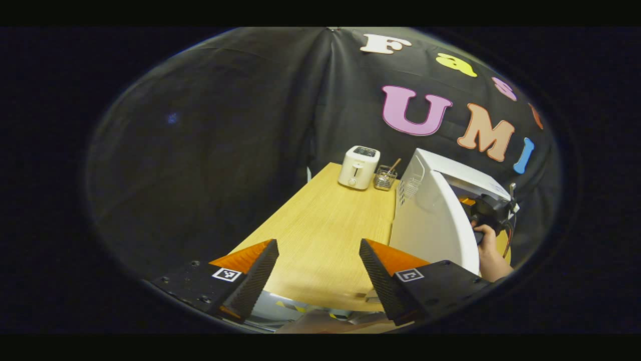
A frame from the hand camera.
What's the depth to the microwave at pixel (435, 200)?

~0.253 m

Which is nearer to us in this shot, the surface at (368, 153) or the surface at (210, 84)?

The surface at (210, 84)

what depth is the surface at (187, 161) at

~0.311 m

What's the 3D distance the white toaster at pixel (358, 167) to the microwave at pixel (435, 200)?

~0.363 m

